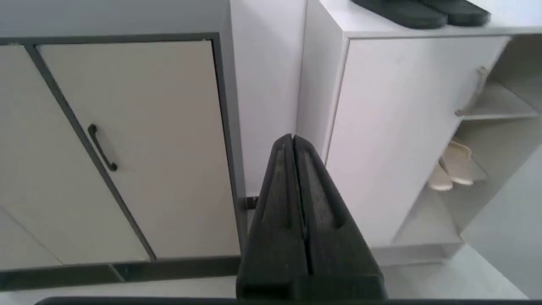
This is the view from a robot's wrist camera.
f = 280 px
nearer item, the point at (101, 171) vs the point at (235, 257):
the point at (101, 171)
camera-nearest of the point at (38, 85) and the point at (505, 243):
the point at (38, 85)
depth reading for the point at (472, 15):
402 millimetres
the point at (160, 228) camera range:
699 millimetres
camera range to the point at (134, 58):
395 millimetres
Euclidean distance the point at (101, 171) to the point at (160, 228):
221 millimetres
